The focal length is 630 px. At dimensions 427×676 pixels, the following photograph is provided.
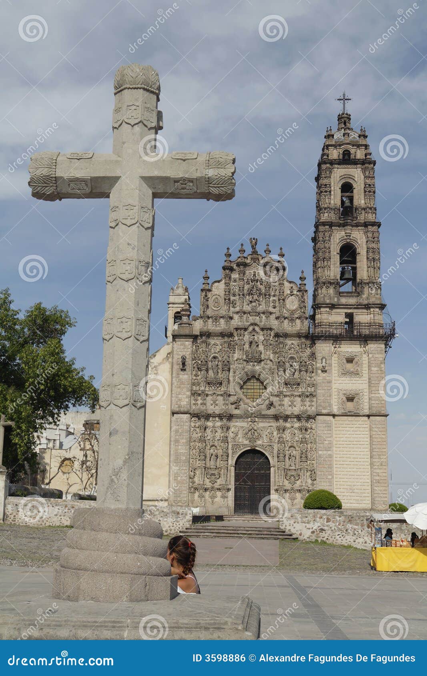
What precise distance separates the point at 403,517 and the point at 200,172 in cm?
1322

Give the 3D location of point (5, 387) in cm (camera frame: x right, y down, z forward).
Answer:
(-864, 205, 2603)

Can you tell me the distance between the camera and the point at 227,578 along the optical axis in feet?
39.5

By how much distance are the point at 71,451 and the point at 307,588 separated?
33109mm

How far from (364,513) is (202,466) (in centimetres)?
1108

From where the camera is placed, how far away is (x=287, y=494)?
102 feet

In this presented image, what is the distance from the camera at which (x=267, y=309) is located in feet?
110

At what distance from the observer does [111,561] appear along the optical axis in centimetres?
563

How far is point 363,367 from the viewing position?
3228 cm

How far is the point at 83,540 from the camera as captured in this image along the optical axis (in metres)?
5.87

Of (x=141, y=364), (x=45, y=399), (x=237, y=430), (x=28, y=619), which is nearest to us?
(x=28, y=619)

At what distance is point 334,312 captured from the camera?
33438 mm

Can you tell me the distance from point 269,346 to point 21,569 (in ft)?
75.5

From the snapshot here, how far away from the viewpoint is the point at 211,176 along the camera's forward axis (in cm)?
703

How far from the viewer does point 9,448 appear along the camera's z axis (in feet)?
86.9

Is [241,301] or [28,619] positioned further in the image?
[241,301]

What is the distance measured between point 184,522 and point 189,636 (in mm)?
19257

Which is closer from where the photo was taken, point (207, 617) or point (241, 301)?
point (207, 617)

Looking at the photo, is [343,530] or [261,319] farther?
[261,319]

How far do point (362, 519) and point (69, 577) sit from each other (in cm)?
1788

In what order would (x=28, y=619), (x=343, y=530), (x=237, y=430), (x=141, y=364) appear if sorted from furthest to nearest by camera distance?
(x=237, y=430) → (x=343, y=530) → (x=141, y=364) → (x=28, y=619)

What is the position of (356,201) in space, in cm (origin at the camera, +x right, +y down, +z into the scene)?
(800, -766, 3503)

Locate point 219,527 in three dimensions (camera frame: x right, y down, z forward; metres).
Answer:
(0.25, 7.37, 24.38)
